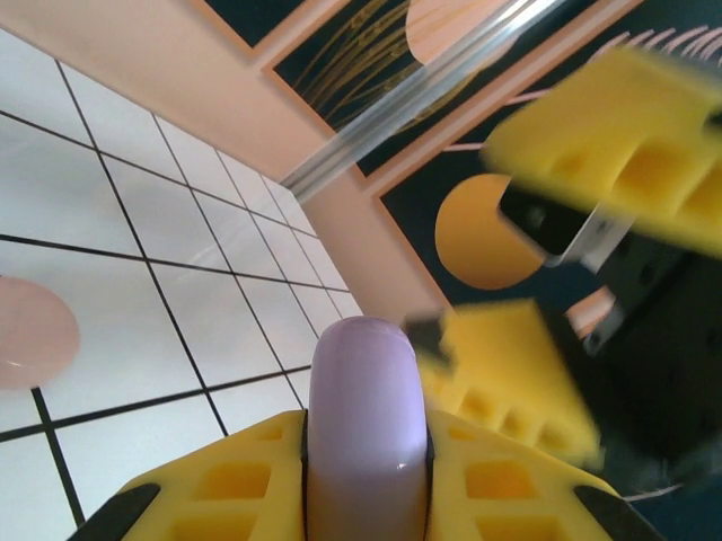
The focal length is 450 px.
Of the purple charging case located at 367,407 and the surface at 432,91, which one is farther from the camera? surface at 432,91
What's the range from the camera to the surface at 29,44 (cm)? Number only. 34.3
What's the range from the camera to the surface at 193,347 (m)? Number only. 0.292
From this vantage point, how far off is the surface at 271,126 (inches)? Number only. 24.6
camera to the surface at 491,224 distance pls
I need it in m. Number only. 0.678
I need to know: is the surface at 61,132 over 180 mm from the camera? yes
